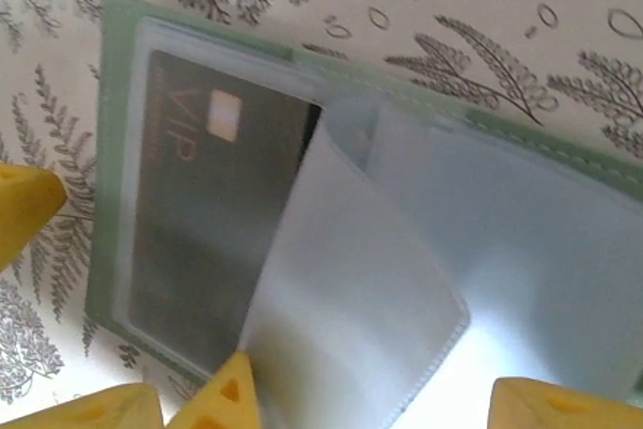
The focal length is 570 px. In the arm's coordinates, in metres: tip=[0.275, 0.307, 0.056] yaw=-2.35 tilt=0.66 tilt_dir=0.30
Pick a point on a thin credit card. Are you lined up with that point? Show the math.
Thin credit card: pixel (225, 139)
Spot straight below the gripper: (428, 324)
Offset right in the image ≈ -0.049 m
Offset up in the image ≈ 0.042 m
Image right, in the arm's axes = (cos(yaw), sin(yaw)) = (cos(-2.35), sin(-2.35)) = (-0.703, -0.711)
Image up, in the arm's axes = (-sin(yaw), cos(yaw)) = (0.711, -0.703)
Move = offset right × image right + offset up × image up = -0.049 × (-0.703, -0.711) + 0.042 × (0.711, -0.703) = (0.064, 0.005) m
Goal = tip + move = (0.275, 0.307) + (0.064, 0.005) = (0.339, 0.312) m
Distance to move = √(0.064² + 0.005²) = 0.064 m
Lined up (within 0.02 m)? 0.064 ≥ 0.02, so no
